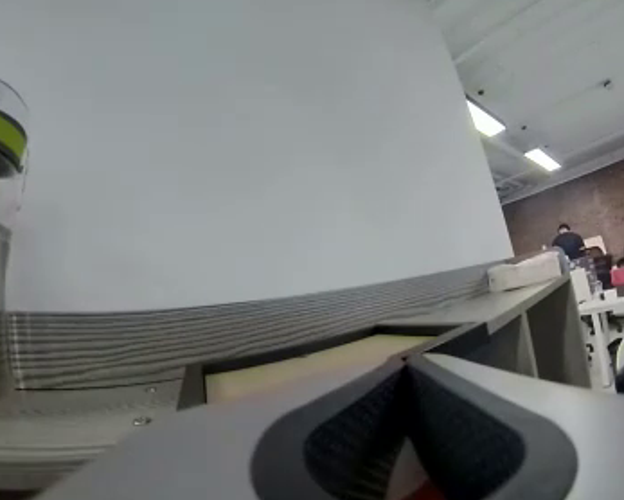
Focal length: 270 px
[request] How far into the scene is the surface at column 238, row 171, counting from the camera?
[reply] 0.27 metres.
[request] How far into the scene is the surface at column 561, row 312, counting from the camera?
[reply] 0.34 metres.
[request] How far into the scene is the surface at column 606, row 229, counting from the camera?
[reply] 2.76 metres.
[request] How far into the scene is the surface at column 509, row 71, counting from the camera?
[reply] 1.56 metres.
[request] How far into the scene is the surface at column 623, row 90, counting from the camera?
[reply] 1.37 metres.
[request] How far into the scene is the surface at column 601, row 81, counting from the camera?
[reply] 1.37 metres.
